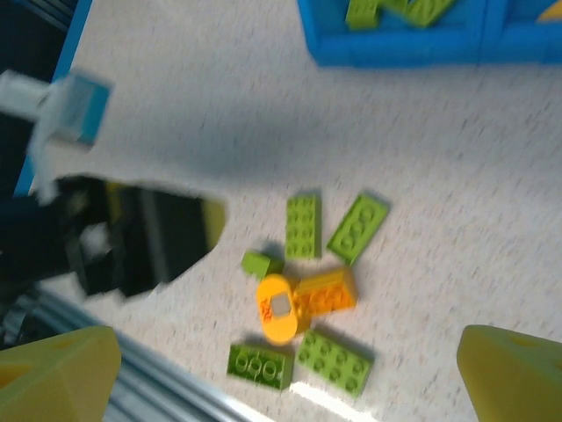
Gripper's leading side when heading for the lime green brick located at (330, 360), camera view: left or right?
right
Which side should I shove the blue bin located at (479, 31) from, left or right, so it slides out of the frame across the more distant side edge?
right
